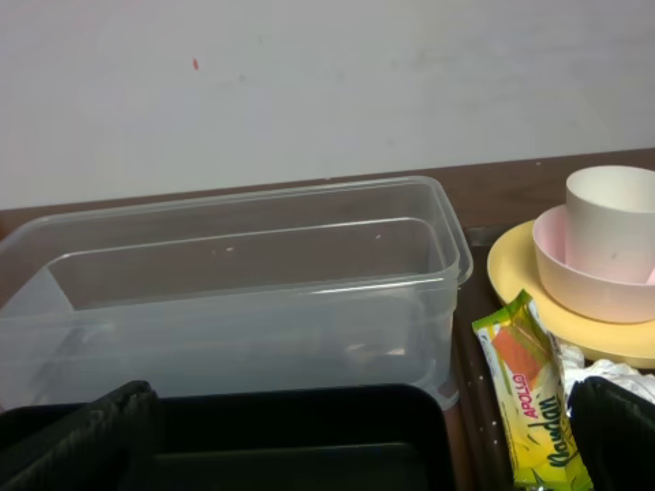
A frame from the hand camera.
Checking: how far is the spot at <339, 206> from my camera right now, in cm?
33.9 centimetres
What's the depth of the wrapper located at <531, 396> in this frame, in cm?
25.4 centimetres
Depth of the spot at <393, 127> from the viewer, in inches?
22.1 inches
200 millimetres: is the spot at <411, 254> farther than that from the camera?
Yes
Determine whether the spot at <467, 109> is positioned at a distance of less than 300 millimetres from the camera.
No
